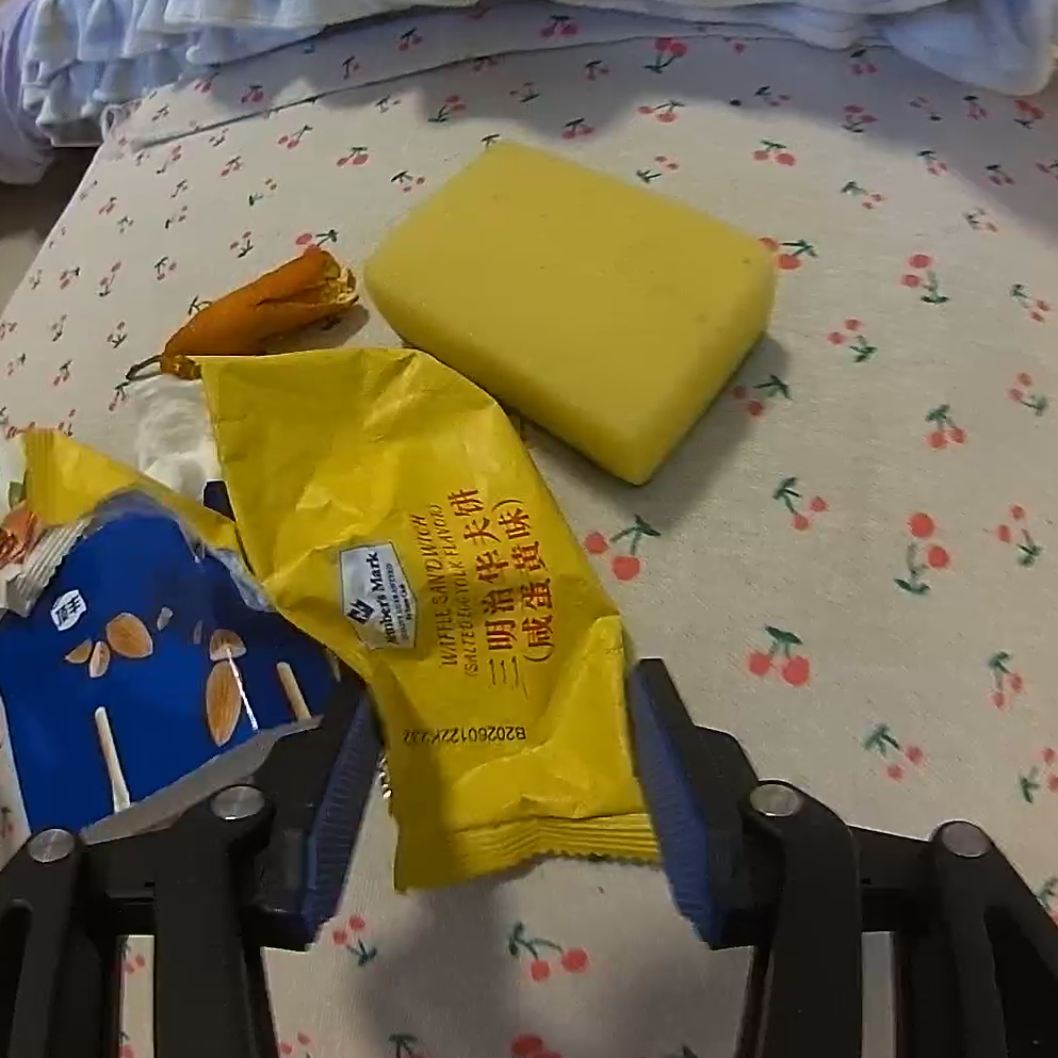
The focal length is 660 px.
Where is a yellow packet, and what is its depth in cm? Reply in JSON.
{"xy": [399, 523], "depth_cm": 12.0}
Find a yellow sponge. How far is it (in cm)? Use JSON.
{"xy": [595, 302], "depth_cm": 13.3}
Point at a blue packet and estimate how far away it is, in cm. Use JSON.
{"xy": [120, 629], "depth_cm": 14.4}
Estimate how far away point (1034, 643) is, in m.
0.11
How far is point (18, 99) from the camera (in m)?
0.52
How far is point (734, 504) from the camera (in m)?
0.14
